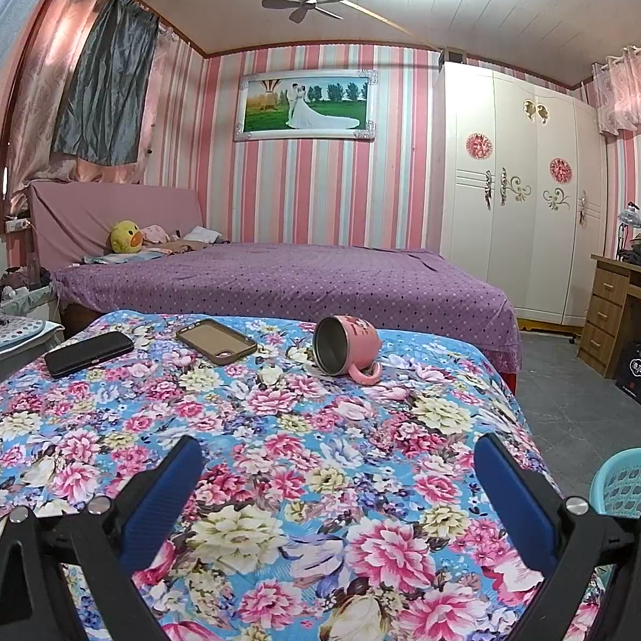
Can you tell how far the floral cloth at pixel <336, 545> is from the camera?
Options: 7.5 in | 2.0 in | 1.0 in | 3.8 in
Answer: 7.5 in
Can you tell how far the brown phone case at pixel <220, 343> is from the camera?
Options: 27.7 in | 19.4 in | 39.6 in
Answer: 19.4 in
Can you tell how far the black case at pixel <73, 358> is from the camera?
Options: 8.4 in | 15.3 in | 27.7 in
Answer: 15.3 in
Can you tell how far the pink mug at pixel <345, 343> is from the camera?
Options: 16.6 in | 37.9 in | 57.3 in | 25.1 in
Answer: 16.6 in
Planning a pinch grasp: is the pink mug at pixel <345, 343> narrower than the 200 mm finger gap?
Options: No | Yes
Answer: Yes
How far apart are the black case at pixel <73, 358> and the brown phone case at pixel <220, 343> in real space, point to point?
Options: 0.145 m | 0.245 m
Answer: 0.245 m
